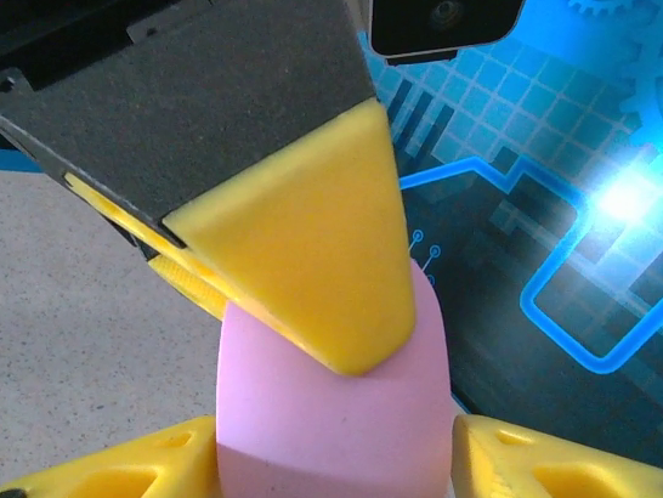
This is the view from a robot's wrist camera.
the pink charging case at (333, 417) depth from viewpoint: 3.2 in
sensor-to-pixel (5, 265) distance: 19.2 in
pixel (610, 441) distance from lens: 20.1 in
camera-to-pixel (526, 265) distance: 22.7 in
further back: pixel (525, 363) or pixel (327, 238): Pixel (525, 363)
pixel (298, 278) camera depth: 2.7 in
